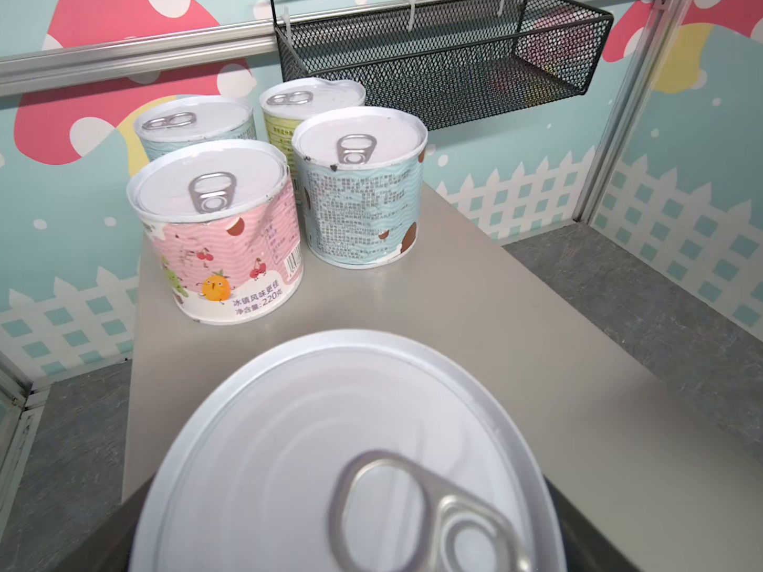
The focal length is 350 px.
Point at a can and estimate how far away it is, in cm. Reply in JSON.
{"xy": [212, 200], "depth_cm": 15.7}
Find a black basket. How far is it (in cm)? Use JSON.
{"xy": [524, 64], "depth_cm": 51.3}
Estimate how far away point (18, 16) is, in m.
0.373
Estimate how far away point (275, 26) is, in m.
0.411
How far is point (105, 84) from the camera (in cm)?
42.9
